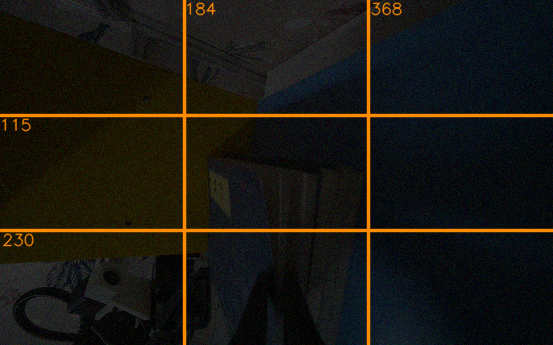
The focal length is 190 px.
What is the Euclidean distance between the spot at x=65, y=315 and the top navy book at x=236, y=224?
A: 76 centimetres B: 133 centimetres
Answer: A
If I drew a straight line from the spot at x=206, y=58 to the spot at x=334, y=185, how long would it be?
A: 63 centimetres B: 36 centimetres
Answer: A
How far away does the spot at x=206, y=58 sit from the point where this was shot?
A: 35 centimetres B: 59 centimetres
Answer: B
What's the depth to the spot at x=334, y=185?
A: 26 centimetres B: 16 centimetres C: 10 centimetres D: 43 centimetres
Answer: C
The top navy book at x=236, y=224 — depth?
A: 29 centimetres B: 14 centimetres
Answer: B
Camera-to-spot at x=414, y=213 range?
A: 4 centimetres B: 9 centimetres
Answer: B
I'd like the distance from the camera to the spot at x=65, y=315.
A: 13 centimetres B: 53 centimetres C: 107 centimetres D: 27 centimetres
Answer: B
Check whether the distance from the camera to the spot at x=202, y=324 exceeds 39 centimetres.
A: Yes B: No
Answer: B
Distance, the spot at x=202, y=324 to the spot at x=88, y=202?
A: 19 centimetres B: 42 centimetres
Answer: A
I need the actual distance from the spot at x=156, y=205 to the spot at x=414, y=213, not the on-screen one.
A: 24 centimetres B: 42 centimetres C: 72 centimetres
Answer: A
